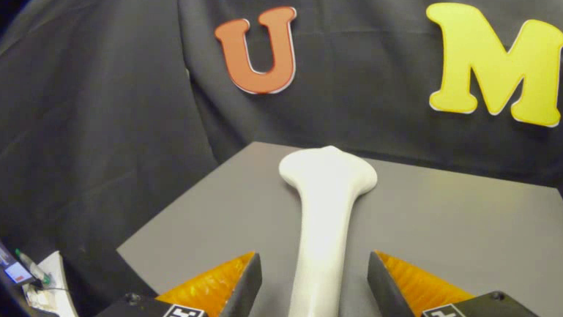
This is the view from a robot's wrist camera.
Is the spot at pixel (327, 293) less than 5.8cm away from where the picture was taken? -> nope
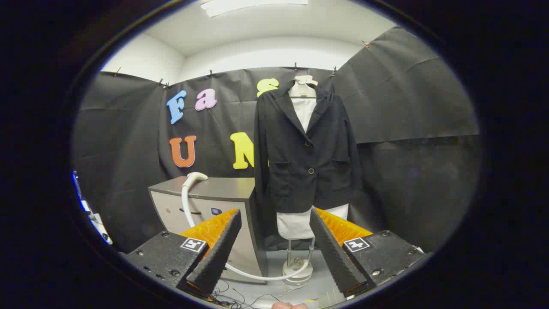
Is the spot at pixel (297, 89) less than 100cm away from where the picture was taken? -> yep
